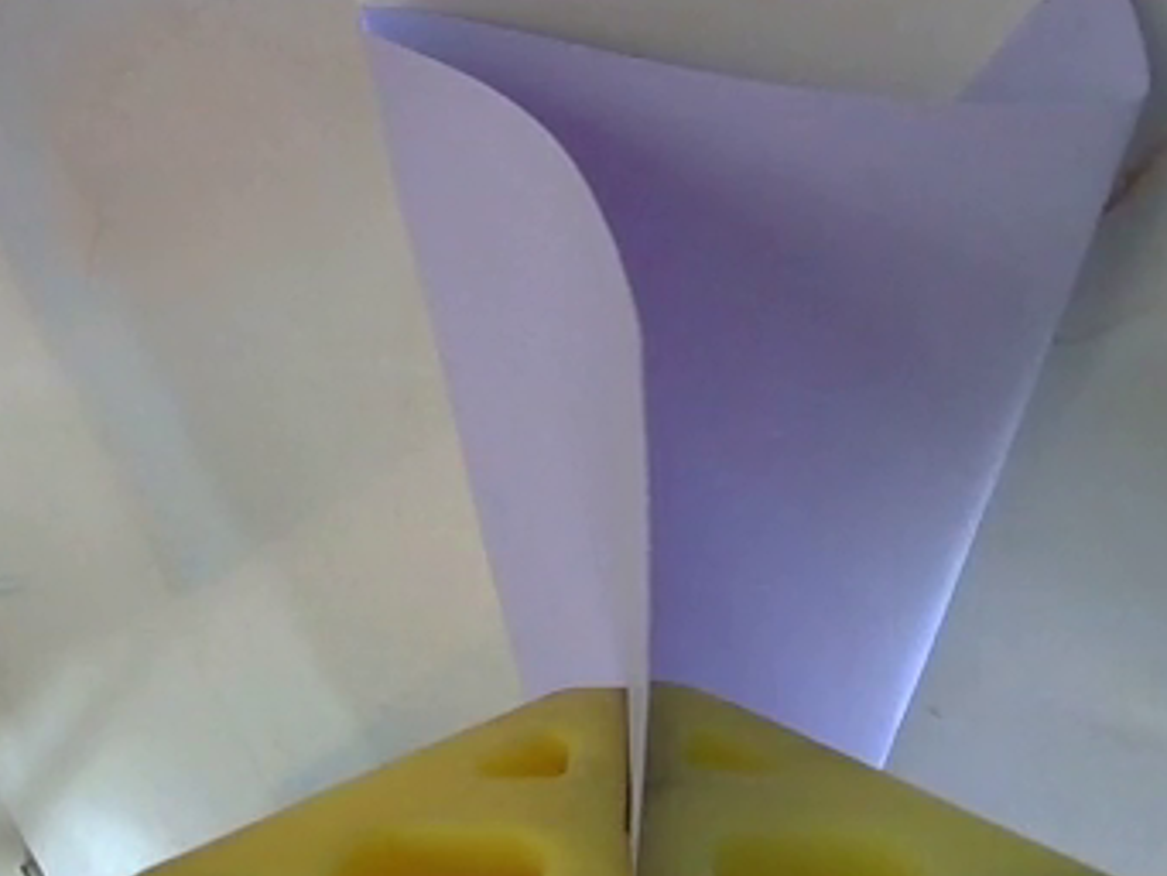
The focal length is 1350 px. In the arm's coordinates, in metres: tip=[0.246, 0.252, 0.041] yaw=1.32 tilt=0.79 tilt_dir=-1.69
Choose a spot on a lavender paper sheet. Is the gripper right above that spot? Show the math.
Lavender paper sheet: at (744, 313)
Where the gripper would land: (859, 568)
Gap right in the image ≈ -0.013 m
Gap up in the image ≈ 0.019 m
Image right, in the arm's axes = (cos(yaw), sin(yaw)) = (cos(1.32), sin(1.32)) = (0.248, 0.969)
Image up, in the arm's axes = (-sin(yaw), cos(yaw)) = (-0.969, 0.248)
Move = gap right × image right + gap up × image up = -0.013 × (0.248, 0.969) + 0.019 × (-0.969, 0.248) = (-0.022, -0.008) m
New position = tip + move = (0.246, 0.252) + (-0.022, -0.008) = (0.224, 0.244) m
Length of the move = √((-0.022)² + (-0.008)²) = 0.023 m
Lined up (within 0.02 m)? 0.023 ≥ 0.02, so no
